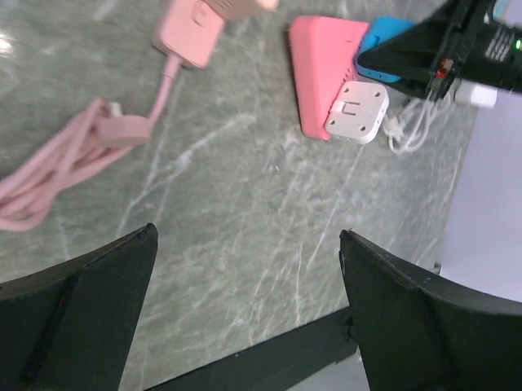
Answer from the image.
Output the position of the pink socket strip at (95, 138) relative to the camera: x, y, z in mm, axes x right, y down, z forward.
-117, -42, 225
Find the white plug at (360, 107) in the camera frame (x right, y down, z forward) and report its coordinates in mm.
108, -96, 342
